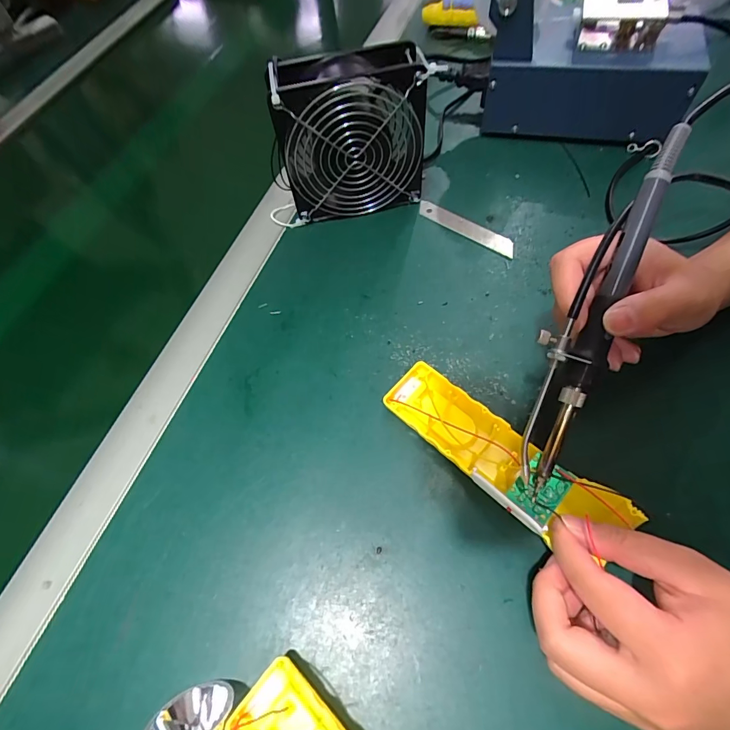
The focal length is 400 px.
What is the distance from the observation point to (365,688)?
224mm

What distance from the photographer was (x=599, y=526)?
215mm

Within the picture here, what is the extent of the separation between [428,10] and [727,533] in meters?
0.604

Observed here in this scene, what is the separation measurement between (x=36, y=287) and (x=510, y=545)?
45.89 inches

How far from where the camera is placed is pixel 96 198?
35.39 inches

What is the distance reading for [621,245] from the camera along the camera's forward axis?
0.730 feet

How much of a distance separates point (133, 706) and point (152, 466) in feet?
0.457

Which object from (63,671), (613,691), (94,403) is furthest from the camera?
(94,403)

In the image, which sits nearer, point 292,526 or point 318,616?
point 318,616

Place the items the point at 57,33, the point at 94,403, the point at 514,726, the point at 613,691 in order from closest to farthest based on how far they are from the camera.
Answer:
the point at 613,691
the point at 514,726
the point at 57,33
the point at 94,403

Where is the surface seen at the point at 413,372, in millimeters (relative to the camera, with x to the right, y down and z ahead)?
(36, 6, 299)

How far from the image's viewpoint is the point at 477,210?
14.96 inches

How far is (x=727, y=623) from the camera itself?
0.563 feet

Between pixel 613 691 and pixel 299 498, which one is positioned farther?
pixel 299 498

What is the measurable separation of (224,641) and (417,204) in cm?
38.1

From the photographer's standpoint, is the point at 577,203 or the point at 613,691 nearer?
the point at 613,691

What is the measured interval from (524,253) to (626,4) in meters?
0.224

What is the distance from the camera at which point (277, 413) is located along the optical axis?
0.308 meters

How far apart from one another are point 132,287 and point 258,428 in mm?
953

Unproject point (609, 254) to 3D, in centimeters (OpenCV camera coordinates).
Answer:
(13.7, -6.2, 22.5)

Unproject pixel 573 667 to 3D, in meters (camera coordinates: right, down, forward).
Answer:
(0.094, 0.137, 0.182)

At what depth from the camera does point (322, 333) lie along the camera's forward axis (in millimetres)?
337

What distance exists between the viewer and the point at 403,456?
0.285 meters
